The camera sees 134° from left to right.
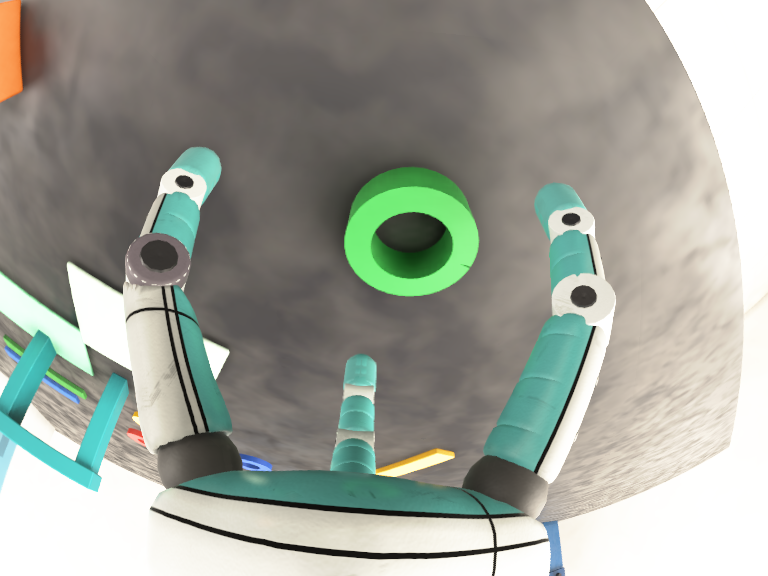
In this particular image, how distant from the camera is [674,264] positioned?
0.144 metres

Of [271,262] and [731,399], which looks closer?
[271,262]

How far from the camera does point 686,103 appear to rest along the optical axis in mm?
83

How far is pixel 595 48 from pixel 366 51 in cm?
8.4

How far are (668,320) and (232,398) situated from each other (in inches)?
14.50

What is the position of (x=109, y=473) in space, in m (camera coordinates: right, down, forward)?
(-2.322, 1.569, 1.754)

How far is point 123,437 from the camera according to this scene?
47.5 centimetres

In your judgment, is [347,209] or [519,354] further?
[519,354]

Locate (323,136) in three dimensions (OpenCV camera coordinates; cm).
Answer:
(-2.3, -5.7, 11.2)

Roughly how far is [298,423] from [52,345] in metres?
0.307

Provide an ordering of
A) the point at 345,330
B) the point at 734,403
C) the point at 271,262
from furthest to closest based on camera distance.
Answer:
1. the point at 734,403
2. the point at 345,330
3. the point at 271,262

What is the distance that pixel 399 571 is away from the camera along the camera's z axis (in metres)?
0.024

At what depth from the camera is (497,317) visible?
0.178 metres

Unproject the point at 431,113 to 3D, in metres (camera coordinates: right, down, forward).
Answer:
(0.017, -0.063, 0.105)

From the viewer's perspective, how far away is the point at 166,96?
3.76 inches

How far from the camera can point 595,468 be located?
481mm

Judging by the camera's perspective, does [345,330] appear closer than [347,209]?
No

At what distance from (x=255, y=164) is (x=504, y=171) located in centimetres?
10.0

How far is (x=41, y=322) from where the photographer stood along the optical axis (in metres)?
0.204

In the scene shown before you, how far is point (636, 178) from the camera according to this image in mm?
113

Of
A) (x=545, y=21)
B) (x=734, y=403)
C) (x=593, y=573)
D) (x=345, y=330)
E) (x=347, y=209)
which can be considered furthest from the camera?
(x=593, y=573)

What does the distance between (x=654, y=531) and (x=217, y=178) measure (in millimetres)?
2983

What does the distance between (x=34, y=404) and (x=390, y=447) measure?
3.693 feet
